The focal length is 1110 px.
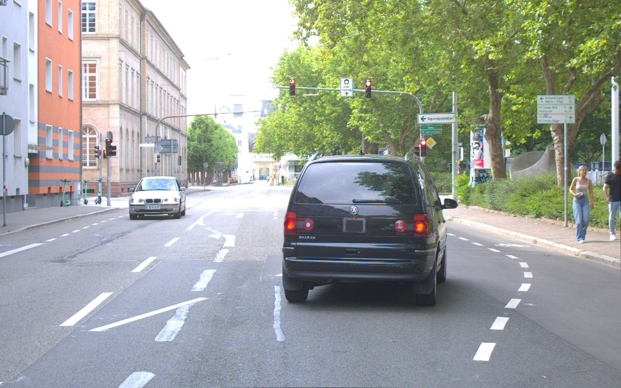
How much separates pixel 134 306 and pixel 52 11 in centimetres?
3385

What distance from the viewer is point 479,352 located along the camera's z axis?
958 cm

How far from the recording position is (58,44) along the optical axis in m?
45.7

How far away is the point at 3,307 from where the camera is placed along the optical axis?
12.7 m

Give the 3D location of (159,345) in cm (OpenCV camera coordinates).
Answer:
(-132, 137, 988)

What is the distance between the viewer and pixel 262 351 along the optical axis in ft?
31.1

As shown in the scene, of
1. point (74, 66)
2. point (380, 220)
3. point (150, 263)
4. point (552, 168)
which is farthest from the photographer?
point (74, 66)

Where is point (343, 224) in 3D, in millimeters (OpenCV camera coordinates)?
(371, 370, 11889)

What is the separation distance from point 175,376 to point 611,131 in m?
70.0

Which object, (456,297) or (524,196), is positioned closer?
(456,297)

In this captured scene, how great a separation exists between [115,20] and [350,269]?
60.9 meters

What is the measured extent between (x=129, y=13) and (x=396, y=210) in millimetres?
60988

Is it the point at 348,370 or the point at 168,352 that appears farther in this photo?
the point at 168,352

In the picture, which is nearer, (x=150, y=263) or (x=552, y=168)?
(x=150, y=263)

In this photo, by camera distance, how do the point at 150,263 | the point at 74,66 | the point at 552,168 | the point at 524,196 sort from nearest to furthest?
the point at 150,263 < the point at 524,196 < the point at 552,168 < the point at 74,66

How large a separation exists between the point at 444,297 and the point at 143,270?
6169mm

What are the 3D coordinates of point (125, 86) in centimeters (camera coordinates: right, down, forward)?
(-1158, -650, 7025)

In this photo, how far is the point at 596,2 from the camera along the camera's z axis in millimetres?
30822

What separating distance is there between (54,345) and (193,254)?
10.3m

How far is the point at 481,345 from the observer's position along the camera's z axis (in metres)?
9.90

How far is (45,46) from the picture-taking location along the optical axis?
43.5 metres

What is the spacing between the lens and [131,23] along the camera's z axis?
72680mm

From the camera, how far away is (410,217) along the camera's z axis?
1185 centimetres
